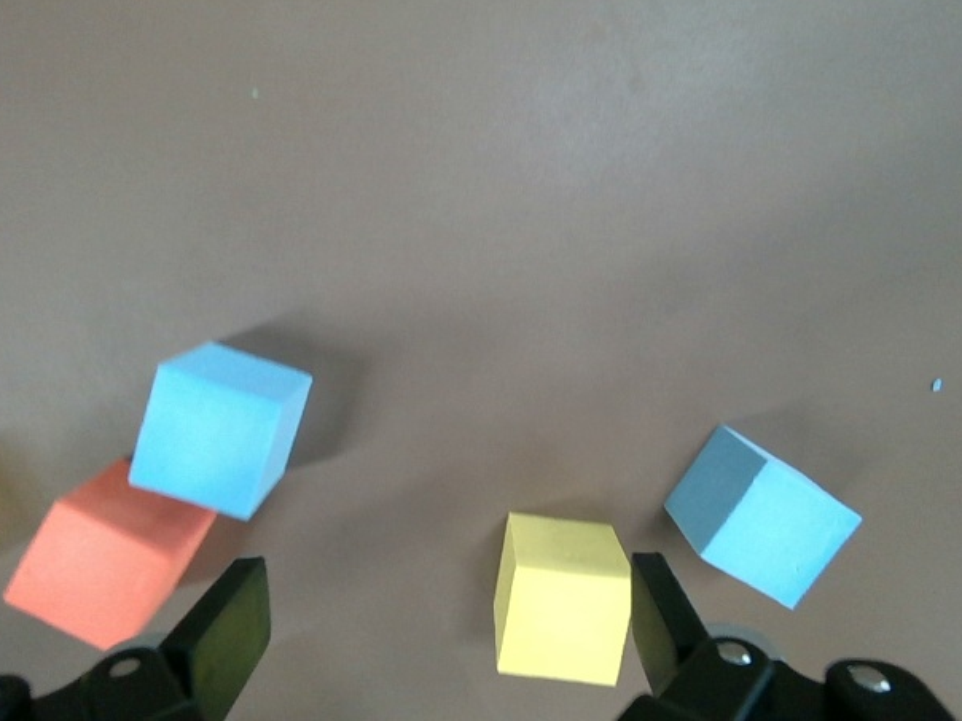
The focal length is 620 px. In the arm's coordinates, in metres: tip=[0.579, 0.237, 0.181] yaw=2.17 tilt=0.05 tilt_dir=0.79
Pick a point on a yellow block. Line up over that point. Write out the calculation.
Yellow block: pixel (564, 597)
Where the gripper would land: (465, 394)
Error right in the picture ≈ 0.049 m
Error up in the picture ≈ -0.092 m
Picture right, in the arm's axes = (cos(yaw), sin(yaw)) = (cos(2.17), sin(2.17)) = (-0.564, 0.826)
Picture up, in the arm's axes = (-sin(yaw), cos(yaw)) = (-0.826, -0.564)
Move = error right * picture right + error up * picture up = 0.049 * (-0.564, 0.826) + (-0.092) * (-0.826, -0.564) = (0.048, 0.092) m
Goal = tip + move = (0.579, 0.237) + (0.048, 0.092) = (0.627, 0.329) m
Distance to move = sqrt(0.048^2 + 0.092^2) = 0.104 m
Lined up before the move (within 0.02 m)? 0.104 >= 0.02, so no
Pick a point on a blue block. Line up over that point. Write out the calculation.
Blue block: pixel (762, 514)
Where the gripper would land: (465, 394)
Error right in the picture ≈ 0.146 m
Error up in the picture ≈ -0.050 m
Picture right, in the arm's axes = (cos(yaw), sin(yaw)) = (cos(2.17), sin(2.17)) = (-0.564, 0.826)
Picture up, in the arm's axes = (-sin(yaw), cos(yaw)) = (-0.826, -0.564)
Move = error right * picture right + error up * picture up = 0.146 * (-0.564, 0.826) + (-0.050) * (-0.826, -0.564) = (-0.041, 0.149) m
Goal = tip + move = (0.579, 0.237) + (-0.041, 0.149) = (0.538, 0.386) m
Distance to move = sqrt((-0.041)^2 + 0.149^2) = 0.155 m
Lined up before the move (within 0.02 m)? 0.155 >= 0.02, so no
